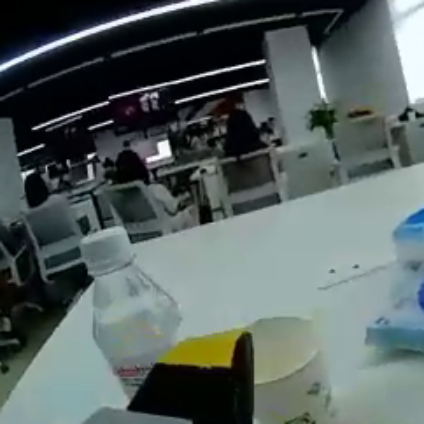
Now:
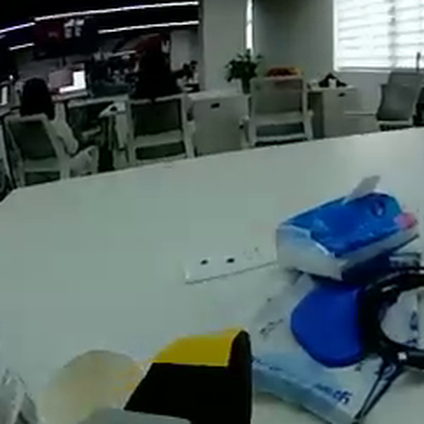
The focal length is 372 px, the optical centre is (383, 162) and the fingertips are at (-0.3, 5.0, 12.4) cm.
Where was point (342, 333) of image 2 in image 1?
out of view
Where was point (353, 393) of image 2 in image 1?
out of view
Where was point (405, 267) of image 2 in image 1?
out of view
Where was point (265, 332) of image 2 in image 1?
[399, 306]
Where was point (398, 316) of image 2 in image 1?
out of view
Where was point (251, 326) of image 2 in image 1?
[385, 304]
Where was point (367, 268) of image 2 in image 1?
out of view
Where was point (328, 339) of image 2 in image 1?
out of view
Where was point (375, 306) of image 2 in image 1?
out of view
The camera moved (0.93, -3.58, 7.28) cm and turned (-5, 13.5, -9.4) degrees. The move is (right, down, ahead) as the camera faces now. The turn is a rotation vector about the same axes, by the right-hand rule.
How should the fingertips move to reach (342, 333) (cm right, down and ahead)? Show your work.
Same point in image 1: out of view, so can't triangulate
Depth by eye ~ 28.2 cm
Right of the camera ~ -3.4 cm
Down from the camera ~ 14.1 cm
From the fingertips = (right, down, depth) - fingertips = (-3.4, 14.1, 28.2) - (-0.3, 5.0, 12.4) = (-3.1, 9.1, 15.8) cm
Between the fingers? no
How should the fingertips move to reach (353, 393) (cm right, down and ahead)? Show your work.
Same point in image 1: out of view, so can't triangulate
Depth by eye ~ 22.3 cm
Right of the camera ~ -2.1 cm
Down from the camera ~ 16.1 cm
From the fingertips = (right, down, depth) - fingertips = (-2.1, 16.1, 22.3) - (-0.3, 5.0, 12.4) = (-1.8, 11.1, 9.9) cm
Between the fingers? no
